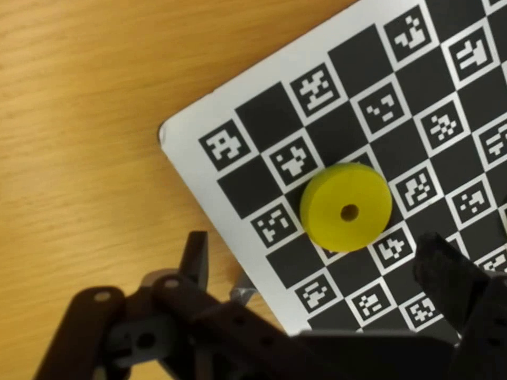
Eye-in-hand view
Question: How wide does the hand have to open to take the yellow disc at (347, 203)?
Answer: From the image, the width of the yellow disc at (347, 203) is estimated at 36 millimeters.

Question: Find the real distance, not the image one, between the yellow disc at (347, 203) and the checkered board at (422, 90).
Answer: The distance separating the yellow disc at (347, 203) and the checkered board at (422, 90) is roughly 54 millimeters.

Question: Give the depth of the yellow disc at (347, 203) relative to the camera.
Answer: The yellow disc at (347, 203) has a depth from the camera of 152 millimeters.

